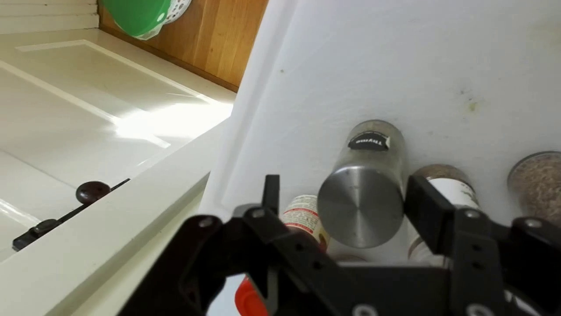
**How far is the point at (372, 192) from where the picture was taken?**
About 15.8 centimeters.

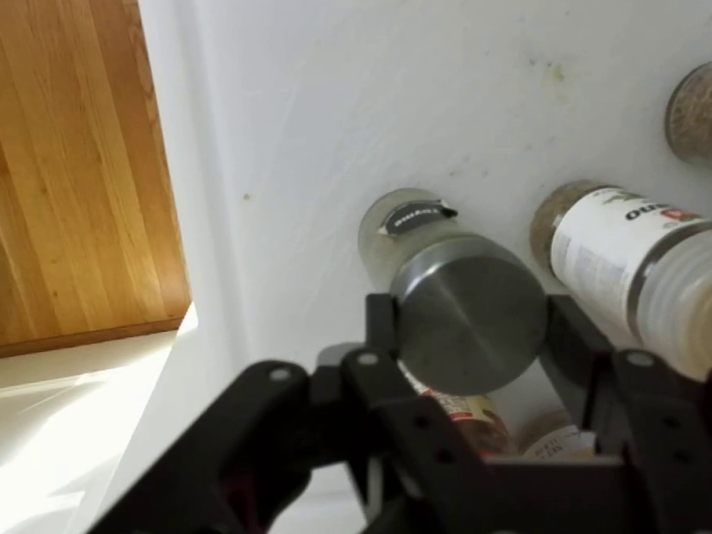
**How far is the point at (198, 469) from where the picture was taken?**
About 9.1 centimeters.

